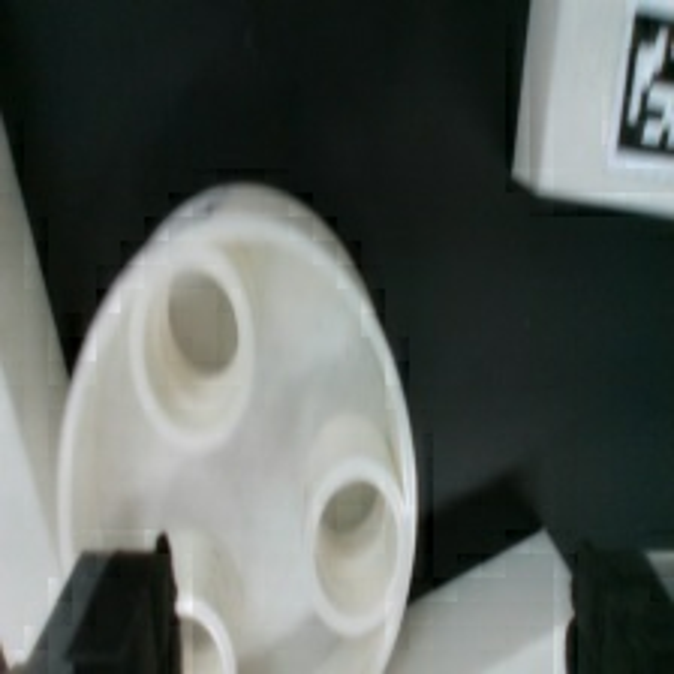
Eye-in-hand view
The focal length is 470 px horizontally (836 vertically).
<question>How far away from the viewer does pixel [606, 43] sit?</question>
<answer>Close to 127 mm.</answer>
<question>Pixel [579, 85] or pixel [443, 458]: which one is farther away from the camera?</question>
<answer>It's pixel [443, 458].</answer>
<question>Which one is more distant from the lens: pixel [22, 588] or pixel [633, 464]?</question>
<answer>The more distant is pixel [633, 464].</answer>
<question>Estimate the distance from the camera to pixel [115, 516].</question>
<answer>I'd say 156 mm.</answer>
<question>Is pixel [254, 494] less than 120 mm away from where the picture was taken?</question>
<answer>no</answer>
